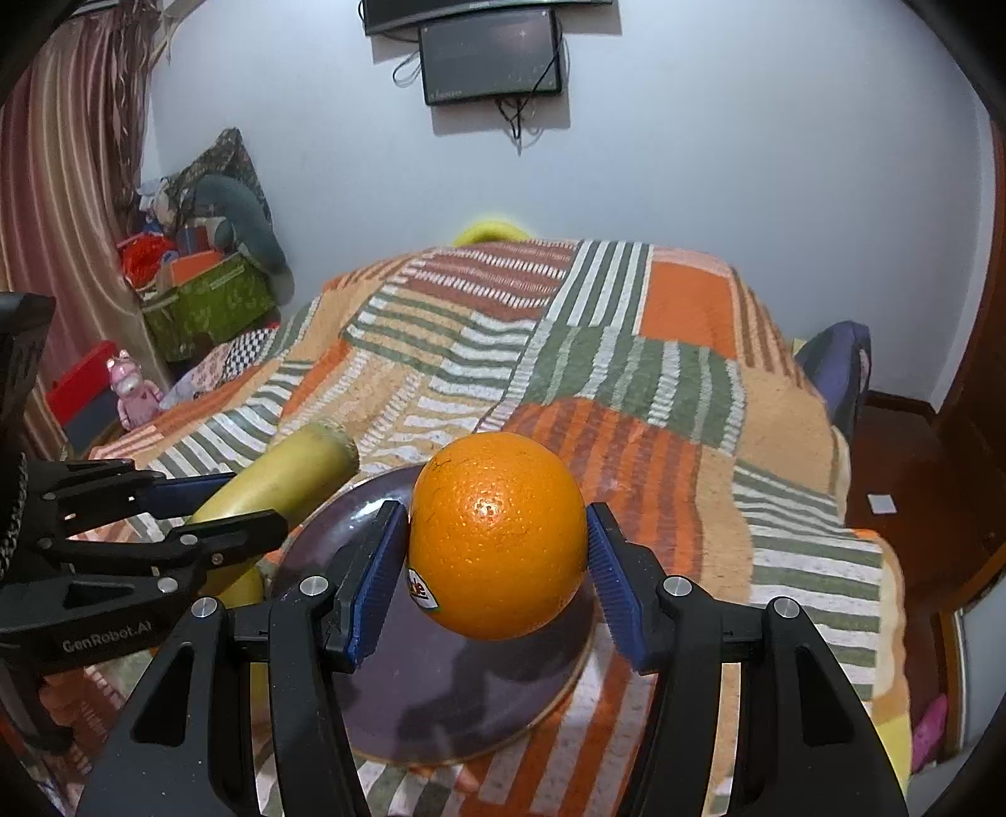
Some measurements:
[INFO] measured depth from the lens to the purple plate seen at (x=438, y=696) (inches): 6
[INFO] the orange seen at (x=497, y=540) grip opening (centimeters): 5
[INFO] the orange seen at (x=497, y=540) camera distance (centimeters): 9
